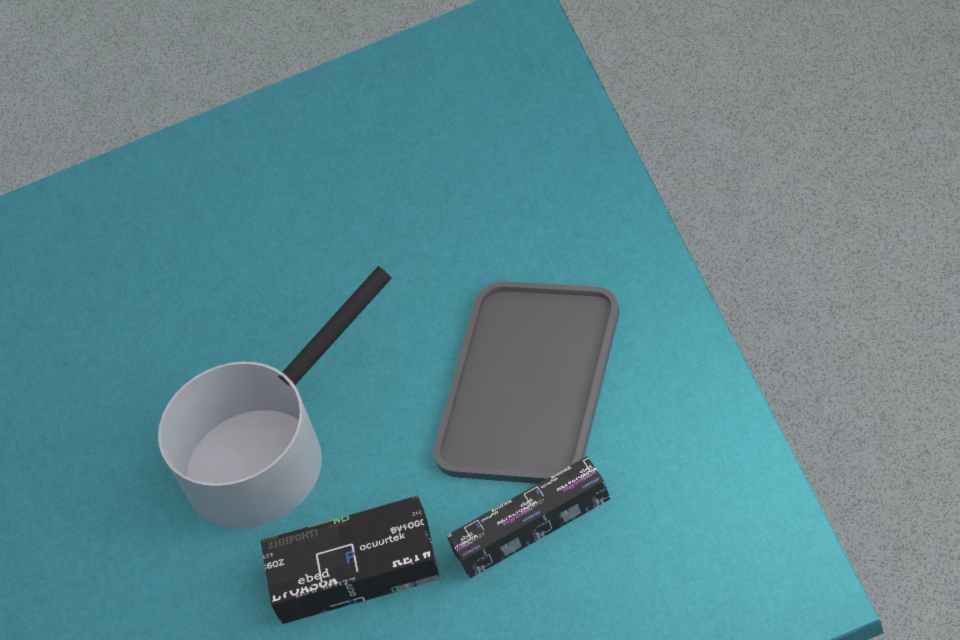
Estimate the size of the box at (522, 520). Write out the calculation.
Physical size ≈ 18.2 cm
Opposite edges: (457, 557), (600, 476)
Apparent size = √((600 - 457)² + (557 - 476)²) = 164 px
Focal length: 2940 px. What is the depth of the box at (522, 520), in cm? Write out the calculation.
Depth = focal length × physical size / apparent size = 2940 × 18.2 / 164 = 326.3 cm
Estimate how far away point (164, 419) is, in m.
3.369
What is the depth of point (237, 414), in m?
3.462
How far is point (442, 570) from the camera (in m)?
3.275
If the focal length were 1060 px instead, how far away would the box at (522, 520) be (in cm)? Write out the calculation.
Depth = focal length × physical size / apparent size = 1060 × 18.2 / 164 = 117.6 cm
